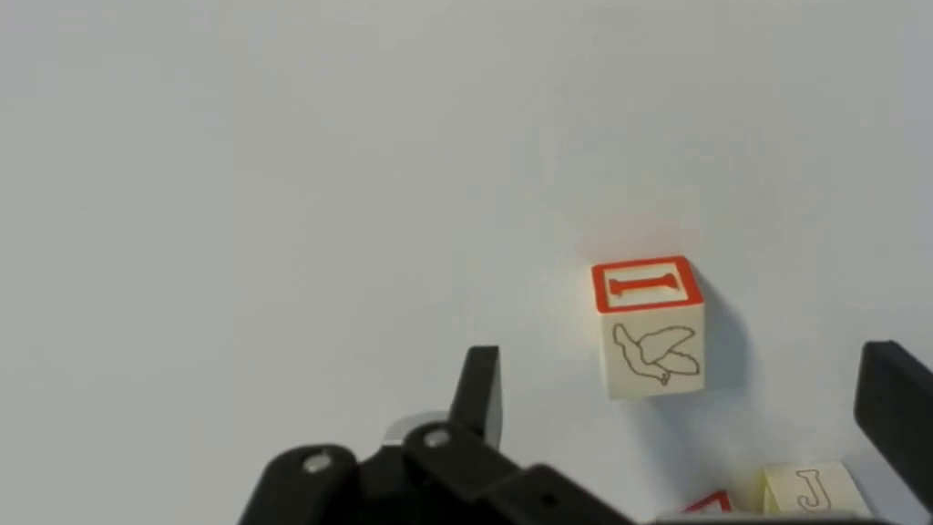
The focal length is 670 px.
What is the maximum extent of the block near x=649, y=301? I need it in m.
About 0.04 m.
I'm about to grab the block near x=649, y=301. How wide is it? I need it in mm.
About 28 mm.
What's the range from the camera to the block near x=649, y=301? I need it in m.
About 0.18 m.
